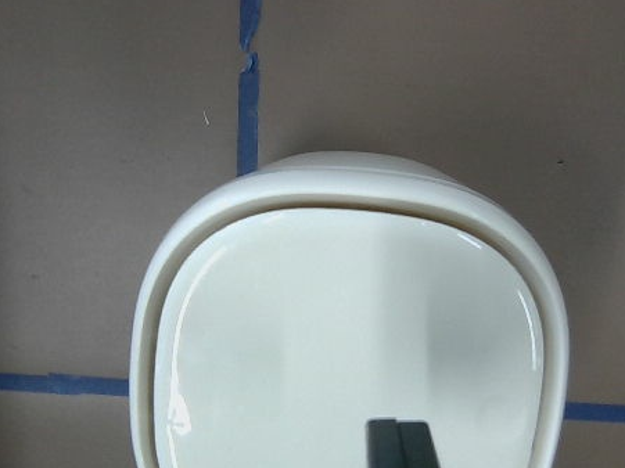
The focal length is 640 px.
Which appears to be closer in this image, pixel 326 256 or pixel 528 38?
pixel 326 256

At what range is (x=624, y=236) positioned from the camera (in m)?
0.304

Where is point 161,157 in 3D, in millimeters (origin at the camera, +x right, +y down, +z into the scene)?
(-73, -37, 314)

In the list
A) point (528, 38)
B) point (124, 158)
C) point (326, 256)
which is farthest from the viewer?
point (124, 158)

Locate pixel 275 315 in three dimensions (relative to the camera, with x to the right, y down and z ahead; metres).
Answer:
(-0.011, 0.023, 0.184)

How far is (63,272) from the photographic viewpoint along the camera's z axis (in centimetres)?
33.1

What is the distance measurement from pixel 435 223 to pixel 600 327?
0.186 meters

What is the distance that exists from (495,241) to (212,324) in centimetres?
8.4

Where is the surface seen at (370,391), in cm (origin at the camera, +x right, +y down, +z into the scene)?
(1.7, 4.6, 18.7)

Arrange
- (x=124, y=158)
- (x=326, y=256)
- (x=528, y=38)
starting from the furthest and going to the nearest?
(x=124, y=158) > (x=528, y=38) > (x=326, y=256)

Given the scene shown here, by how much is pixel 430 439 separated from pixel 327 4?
0.696 ft

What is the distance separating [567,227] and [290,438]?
18.4cm

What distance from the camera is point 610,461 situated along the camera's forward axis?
1.084 ft

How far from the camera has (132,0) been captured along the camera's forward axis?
0.298m

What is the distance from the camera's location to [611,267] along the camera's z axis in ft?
1.010

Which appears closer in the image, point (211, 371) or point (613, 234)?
point (211, 371)

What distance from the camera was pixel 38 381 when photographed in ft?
1.134

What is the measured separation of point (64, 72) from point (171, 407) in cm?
18.7

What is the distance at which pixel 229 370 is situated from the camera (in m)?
0.190

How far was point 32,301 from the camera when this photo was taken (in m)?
0.336

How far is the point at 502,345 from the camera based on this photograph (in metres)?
0.180

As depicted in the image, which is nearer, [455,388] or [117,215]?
[455,388]
